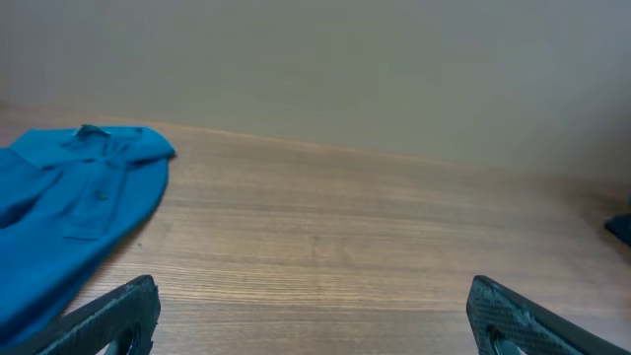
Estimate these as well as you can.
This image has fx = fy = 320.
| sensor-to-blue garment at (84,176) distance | 36.7 centimeters. |
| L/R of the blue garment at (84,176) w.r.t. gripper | Left. |
